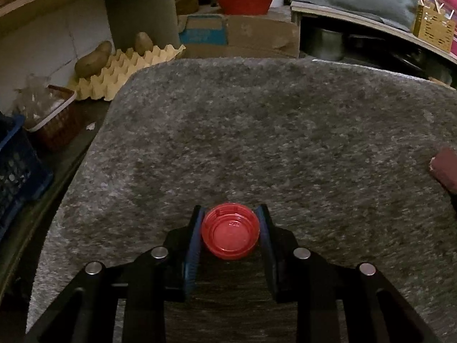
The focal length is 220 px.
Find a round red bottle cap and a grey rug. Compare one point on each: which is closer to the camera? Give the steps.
Round red bottle cap: at (231, 231), depth ≈ 10.3 cm
Grey rug: at (301, 144), depth ≈ 19.0 cm
Comparison: 10.3 < 19.0
Answer: round red bottle cap
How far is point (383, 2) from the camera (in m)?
0.468
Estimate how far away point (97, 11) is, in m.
0.499
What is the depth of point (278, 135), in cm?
19.9
